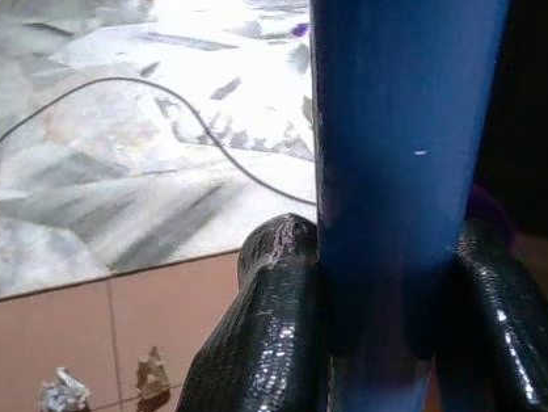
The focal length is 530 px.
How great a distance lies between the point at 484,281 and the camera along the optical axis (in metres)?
0.07

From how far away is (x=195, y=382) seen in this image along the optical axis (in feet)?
0.21

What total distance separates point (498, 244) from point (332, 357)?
0.112 ft

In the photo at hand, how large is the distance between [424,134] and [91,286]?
109.8 cm

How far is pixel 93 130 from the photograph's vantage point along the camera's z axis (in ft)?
4.91

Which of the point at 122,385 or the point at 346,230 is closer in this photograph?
the point at 346,230

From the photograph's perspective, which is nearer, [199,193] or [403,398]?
[403,398]

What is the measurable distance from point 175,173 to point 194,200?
0.376 ft

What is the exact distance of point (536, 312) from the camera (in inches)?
2.60

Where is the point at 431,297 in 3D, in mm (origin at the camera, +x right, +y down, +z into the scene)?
(24, 14, 80)

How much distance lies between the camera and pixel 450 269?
0.08m

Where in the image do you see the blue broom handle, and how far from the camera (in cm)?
(399, 154), 6.5 cm

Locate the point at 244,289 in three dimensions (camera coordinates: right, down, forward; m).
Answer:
(-0.004, 0.012, 0.075)

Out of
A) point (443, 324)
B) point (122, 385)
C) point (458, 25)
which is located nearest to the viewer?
point (458, 25)

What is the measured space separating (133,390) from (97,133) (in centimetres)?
79.5

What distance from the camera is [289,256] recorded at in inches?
3.19

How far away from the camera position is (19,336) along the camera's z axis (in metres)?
1.00

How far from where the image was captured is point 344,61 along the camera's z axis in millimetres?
62
